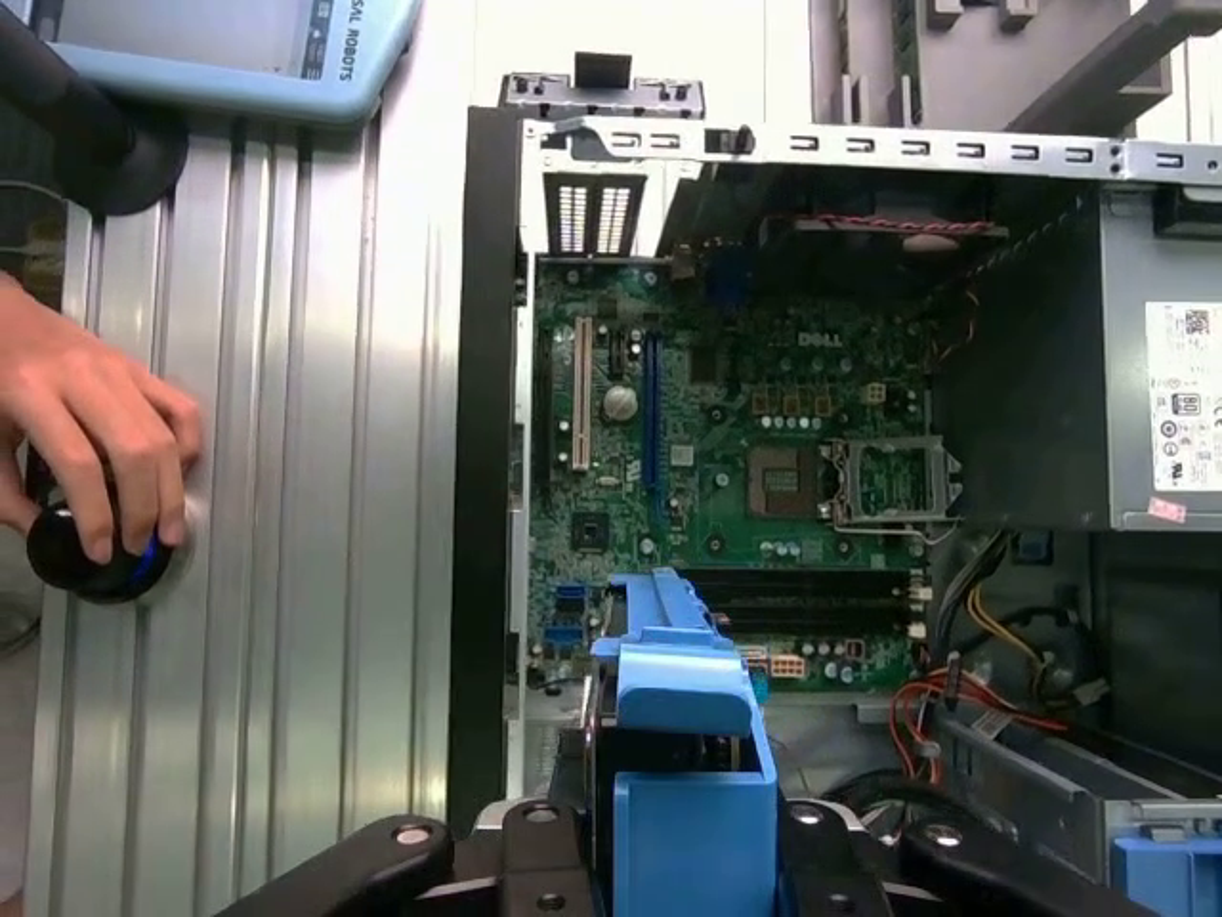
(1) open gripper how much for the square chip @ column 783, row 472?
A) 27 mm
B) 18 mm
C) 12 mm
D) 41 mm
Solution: D) 41 mm
